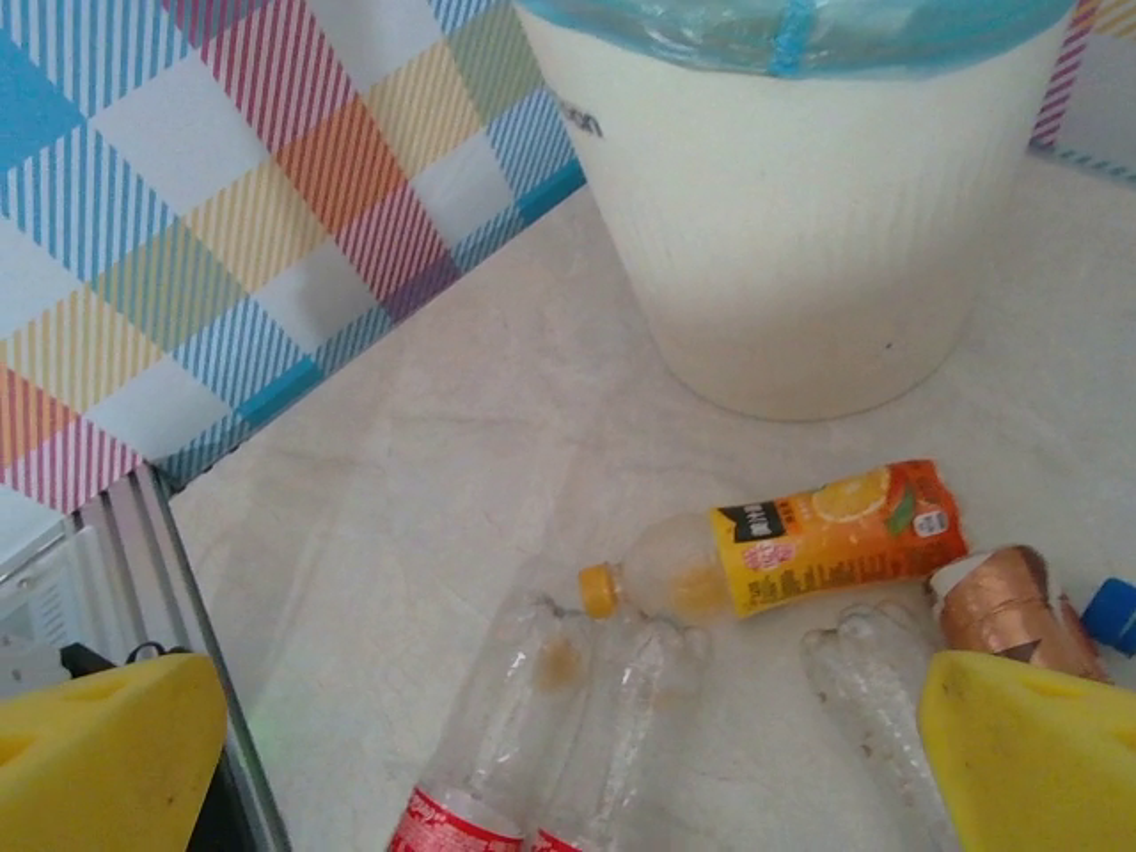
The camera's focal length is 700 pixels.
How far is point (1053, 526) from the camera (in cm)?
38.0
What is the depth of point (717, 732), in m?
0.374
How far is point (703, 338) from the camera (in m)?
0.406
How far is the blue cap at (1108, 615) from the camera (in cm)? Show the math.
Real size ≈ 3.1 cm
Endpoints: (1108, 579), (1108, 646)
Size in pixels = 646 - 579 = 67 px
Distance = focal length * real size / size in pixels = 700 * 3.1 / 67 = 32.4 cm
